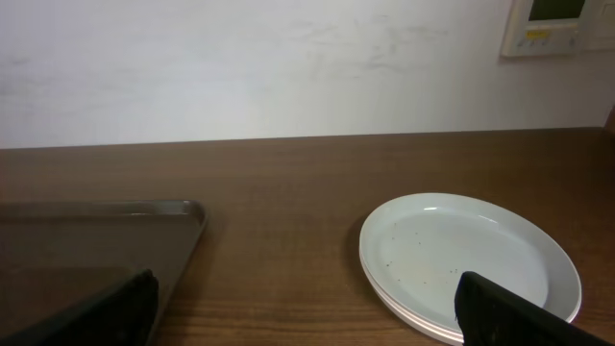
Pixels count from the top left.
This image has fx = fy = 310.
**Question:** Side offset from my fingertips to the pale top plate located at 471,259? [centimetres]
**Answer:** 16.7 cm right.

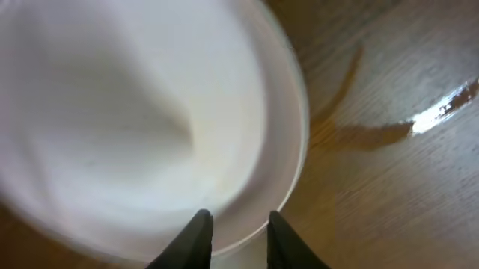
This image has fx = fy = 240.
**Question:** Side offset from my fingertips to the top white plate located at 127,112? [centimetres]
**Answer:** 7.0 cm left.

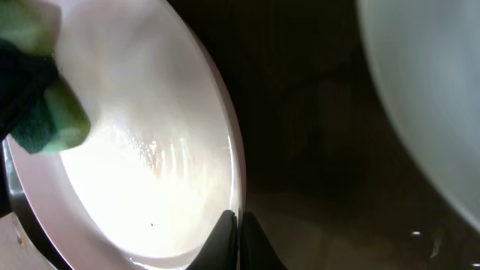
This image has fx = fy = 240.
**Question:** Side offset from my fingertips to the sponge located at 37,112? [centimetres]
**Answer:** 12.1 cm left.

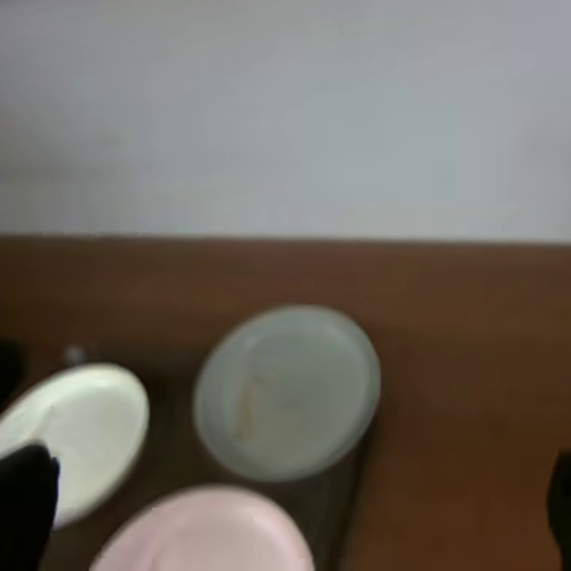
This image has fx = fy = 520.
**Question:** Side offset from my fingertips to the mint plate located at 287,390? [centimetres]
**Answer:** 1.5 cm left.

